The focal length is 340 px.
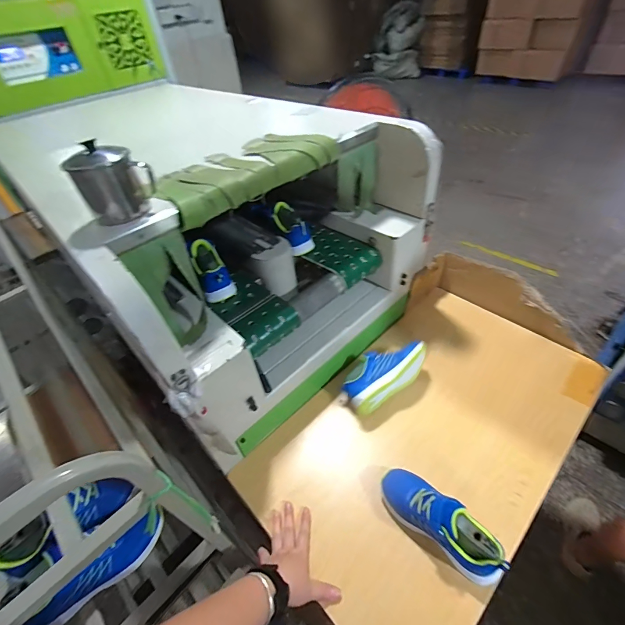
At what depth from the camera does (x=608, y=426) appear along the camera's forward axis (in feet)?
4.127

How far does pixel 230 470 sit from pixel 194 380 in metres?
0.299

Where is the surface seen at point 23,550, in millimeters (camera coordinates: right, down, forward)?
(-439, 359, 517)

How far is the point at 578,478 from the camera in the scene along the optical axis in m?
1.345

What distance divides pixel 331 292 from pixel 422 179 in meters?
0.331

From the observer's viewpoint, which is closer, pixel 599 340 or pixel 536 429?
pixel 536 429

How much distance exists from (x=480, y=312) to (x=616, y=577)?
0.914m

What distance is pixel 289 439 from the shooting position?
0.772 meters

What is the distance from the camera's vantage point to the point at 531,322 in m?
0.901

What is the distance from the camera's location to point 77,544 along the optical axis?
0.363 metres

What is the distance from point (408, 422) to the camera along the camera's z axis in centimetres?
77.5

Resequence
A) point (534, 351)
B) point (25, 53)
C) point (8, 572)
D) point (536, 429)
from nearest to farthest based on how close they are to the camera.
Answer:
1. point (8, 572)
2. point (536, 429)
3. point (534, 351)
4. point (25, 53)

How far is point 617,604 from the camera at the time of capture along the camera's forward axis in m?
1.033

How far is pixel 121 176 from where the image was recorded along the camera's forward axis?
1.611 feet

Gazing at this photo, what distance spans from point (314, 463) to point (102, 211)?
62.0cm

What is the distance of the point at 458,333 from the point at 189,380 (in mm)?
739

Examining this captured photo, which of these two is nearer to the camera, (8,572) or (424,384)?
(8,572)

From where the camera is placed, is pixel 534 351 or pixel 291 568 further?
pixel 534 351

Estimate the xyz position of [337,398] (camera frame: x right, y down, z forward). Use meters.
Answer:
(0.060, 0.210, 0.833)

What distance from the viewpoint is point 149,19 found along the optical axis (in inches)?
59.86

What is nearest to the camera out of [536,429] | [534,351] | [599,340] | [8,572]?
[8,572]

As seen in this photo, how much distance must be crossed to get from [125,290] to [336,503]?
551 mm

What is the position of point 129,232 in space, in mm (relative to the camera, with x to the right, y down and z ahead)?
(-280, -123, 512)
